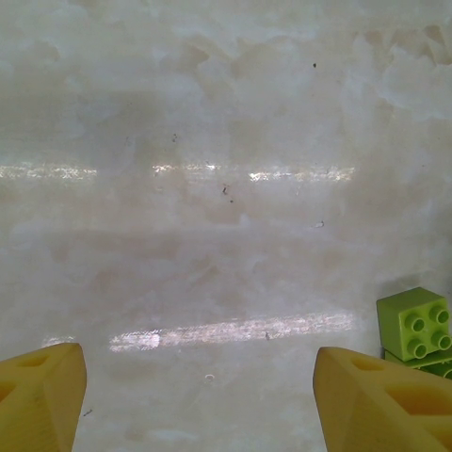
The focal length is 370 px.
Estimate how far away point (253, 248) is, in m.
0.201
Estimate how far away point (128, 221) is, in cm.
18.5
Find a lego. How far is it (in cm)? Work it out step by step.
Position in the image: (413, 315)
Endpoints: (408, 291), (421, 357)
Size in pixels = √((421 - 408)² + (357 - 291)²) = 67 px
Real size ≈ 3.8 cm
Depth = focal length · real size / size in pixels = 370 · 3.8 / 67 = 21.0 cm
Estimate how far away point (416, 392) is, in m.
0.071
